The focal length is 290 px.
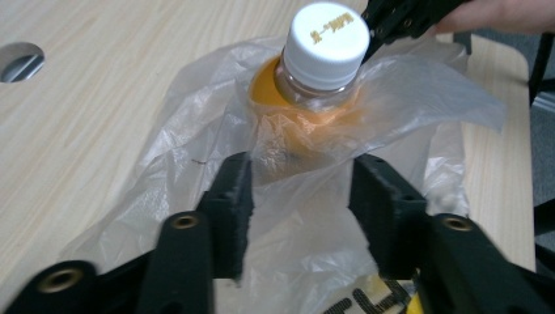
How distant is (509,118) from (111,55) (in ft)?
1.406

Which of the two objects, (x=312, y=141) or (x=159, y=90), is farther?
(x=159, y=90)

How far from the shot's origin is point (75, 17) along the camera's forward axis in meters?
0.303

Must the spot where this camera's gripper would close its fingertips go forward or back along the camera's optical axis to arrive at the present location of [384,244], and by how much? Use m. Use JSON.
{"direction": "back", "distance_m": 0.035}

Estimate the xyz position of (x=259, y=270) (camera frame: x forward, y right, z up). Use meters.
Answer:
(0.217, -0.014, -0.087)

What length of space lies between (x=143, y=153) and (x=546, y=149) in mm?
1423

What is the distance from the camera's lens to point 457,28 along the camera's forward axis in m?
0.222

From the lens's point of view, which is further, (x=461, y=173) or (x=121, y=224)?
(x=461, y=173)

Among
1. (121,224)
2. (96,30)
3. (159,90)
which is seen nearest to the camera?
(121,224)

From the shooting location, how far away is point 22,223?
0.719 feet

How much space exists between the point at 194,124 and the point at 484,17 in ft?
0.829

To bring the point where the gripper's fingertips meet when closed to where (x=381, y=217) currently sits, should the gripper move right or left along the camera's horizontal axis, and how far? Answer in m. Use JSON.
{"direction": "right", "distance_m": 0.020}

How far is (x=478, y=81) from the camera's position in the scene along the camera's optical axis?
32.4 cm

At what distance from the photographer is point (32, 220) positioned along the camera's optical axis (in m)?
0.220

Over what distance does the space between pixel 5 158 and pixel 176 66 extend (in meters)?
0.165

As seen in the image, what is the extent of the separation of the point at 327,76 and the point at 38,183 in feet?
0.836

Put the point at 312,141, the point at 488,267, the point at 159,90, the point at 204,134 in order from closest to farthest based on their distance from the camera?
the point at 488,267 → the point at 312,141 → the point at 204,134 → the point at 159,90

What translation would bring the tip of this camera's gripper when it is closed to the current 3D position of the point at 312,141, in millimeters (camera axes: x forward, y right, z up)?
(10, 5, 14)

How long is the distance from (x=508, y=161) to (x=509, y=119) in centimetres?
5.4

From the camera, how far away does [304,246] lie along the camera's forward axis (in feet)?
0.736

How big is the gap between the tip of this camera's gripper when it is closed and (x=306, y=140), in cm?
2.1

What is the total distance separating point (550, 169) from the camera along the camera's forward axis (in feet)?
3.443

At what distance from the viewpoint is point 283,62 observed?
0.381 feet

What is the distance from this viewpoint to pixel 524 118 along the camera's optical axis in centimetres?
31.0

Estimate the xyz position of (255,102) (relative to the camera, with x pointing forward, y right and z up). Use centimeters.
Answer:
(13.4, -1.0, 2.6)

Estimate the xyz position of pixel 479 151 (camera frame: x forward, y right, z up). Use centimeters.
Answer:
(28.7, 20.6, 0.6)

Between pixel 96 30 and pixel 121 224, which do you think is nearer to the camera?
pixel 121 224
